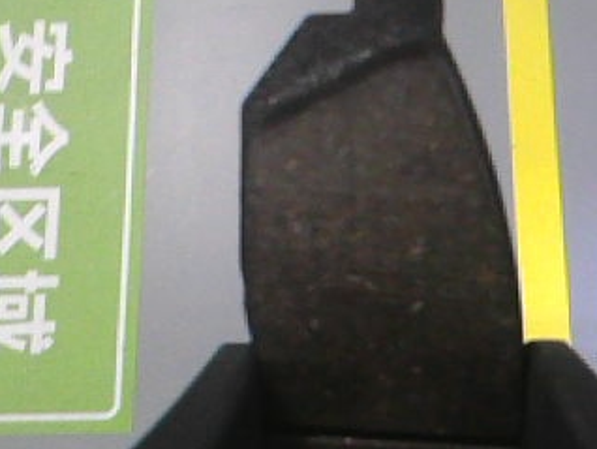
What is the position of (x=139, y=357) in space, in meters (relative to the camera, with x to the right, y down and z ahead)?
(-0.183, 0.155, 1.127)

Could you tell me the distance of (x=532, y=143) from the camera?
1121mm

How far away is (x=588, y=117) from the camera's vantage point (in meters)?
1.120

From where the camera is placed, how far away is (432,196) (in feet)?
0.442

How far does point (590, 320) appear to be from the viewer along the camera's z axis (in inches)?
43.28

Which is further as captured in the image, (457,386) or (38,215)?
(38,215)

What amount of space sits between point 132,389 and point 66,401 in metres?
0.076

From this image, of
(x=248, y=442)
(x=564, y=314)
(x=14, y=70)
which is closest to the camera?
(x=248, y=442)

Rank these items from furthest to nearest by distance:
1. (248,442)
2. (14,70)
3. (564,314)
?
(14,70) > (564,314) > (248,442)

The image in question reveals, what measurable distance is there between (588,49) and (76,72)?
64.4cm

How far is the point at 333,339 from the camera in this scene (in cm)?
13.5

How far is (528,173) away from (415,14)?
1015 mm

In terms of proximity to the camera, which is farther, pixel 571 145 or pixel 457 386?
pixel 571 145

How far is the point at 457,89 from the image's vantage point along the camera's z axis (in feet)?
0.455

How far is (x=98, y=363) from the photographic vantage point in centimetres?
113.3

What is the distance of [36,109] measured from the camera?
3.951 feet

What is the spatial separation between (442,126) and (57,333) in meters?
1.066

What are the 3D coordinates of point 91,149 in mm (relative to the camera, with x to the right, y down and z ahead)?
(-254, -94, 1182)

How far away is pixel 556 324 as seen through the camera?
1090 millimetres

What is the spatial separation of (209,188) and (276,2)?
0.252 metres

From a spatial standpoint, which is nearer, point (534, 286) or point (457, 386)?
point (457, 386)

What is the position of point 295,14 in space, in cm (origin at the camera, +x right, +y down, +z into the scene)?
(-0.3, -26.6, 116.8)

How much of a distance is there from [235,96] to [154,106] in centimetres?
10.2
